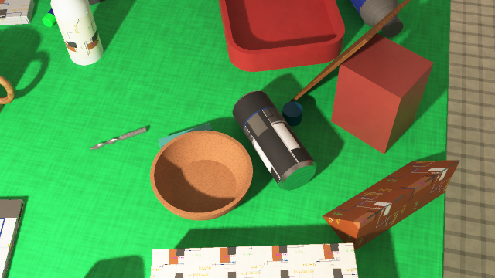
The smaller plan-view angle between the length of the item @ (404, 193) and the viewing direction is 59 degrees.
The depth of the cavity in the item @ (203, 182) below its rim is 0.035 m.
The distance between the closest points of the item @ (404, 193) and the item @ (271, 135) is 0.046 m.
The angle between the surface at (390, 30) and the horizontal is 90 degrees.
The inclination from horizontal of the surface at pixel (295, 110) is 1 degree.
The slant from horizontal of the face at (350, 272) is 0 degrees.
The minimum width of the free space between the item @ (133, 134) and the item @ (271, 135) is 0.118 m.
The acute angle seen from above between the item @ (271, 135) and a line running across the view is 63 degrees.
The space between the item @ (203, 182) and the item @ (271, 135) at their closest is 0.016 m.
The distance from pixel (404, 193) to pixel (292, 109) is 0.203 m.
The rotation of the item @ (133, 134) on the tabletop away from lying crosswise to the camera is 24 degrees.
